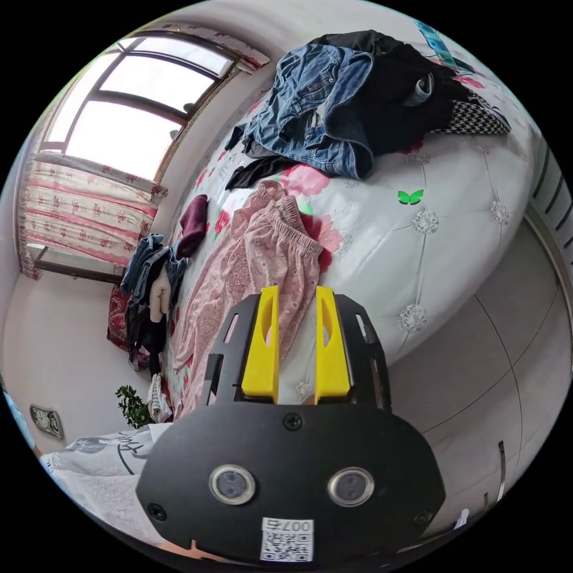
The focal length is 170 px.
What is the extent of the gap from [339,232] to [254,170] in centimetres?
38.3

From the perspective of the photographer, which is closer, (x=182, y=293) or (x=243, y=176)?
(x=243, y=176)

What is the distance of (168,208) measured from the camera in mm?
1436

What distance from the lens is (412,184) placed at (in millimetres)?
165

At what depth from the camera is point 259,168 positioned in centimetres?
42.1

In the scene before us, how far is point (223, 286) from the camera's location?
1.406 ft

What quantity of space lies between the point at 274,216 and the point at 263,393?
276mm

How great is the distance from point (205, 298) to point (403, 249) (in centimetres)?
53.2

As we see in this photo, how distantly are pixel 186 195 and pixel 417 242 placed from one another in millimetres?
1913

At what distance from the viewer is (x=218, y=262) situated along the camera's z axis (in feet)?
1.637

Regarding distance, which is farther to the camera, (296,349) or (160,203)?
(160,203)

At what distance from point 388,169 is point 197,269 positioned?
0.715m

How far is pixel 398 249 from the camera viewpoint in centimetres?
17.6

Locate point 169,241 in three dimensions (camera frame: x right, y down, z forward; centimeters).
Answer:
(-124.3, -54.3, 148.9)

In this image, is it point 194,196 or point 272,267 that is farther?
point 194,196

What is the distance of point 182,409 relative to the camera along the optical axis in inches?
26.29

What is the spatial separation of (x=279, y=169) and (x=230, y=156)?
2.038 ft

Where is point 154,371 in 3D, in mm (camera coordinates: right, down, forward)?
(-1204, 722, 1151)

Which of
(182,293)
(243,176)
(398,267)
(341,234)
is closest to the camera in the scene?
(398,267)

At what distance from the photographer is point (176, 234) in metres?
1.283

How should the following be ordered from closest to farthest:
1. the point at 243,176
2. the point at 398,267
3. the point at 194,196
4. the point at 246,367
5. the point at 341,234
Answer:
the point at 246,367 → the point at 398,267 → the point at 341,234 → the point at 243,176 → the point at 194,196

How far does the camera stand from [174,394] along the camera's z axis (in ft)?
2.586

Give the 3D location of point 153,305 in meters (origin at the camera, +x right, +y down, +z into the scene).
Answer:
(-0.757, 0.073, 0.779)
